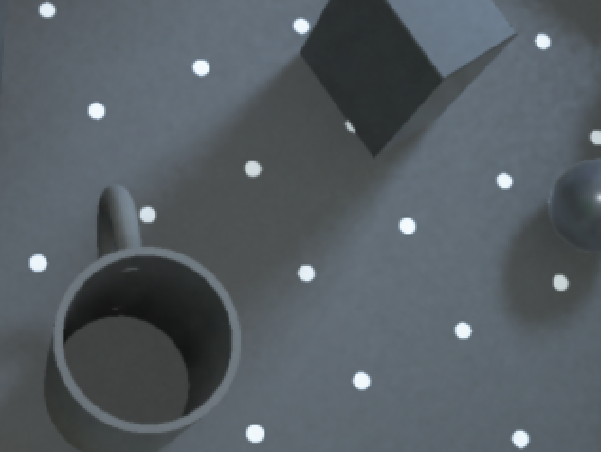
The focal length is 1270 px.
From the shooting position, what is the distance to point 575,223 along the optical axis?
579mm

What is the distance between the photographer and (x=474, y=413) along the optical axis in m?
0.577

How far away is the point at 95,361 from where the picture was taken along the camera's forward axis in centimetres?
54.1

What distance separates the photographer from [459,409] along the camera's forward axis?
1.890 ft

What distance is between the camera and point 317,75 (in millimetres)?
600

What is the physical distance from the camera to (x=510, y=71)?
0.627 meters

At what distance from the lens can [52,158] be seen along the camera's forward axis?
0.564 metres

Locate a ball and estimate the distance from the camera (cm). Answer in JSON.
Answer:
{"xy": [598, 206], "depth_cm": 57.3}
